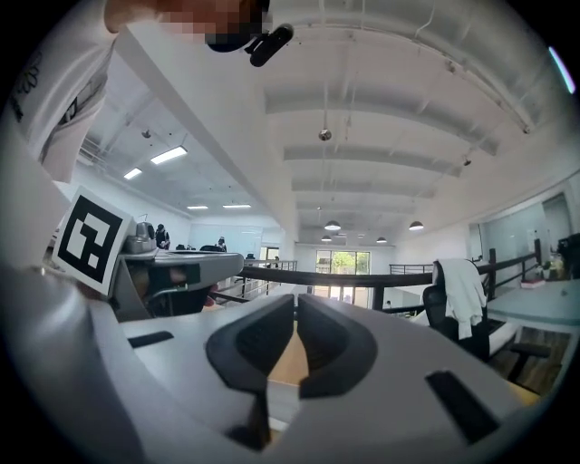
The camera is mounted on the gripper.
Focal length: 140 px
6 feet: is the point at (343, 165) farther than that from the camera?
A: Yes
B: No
A
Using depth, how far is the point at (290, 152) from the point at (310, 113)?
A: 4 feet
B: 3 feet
A
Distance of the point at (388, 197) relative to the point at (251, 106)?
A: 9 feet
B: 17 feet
B
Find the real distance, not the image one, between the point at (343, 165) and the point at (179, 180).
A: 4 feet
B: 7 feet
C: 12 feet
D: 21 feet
D
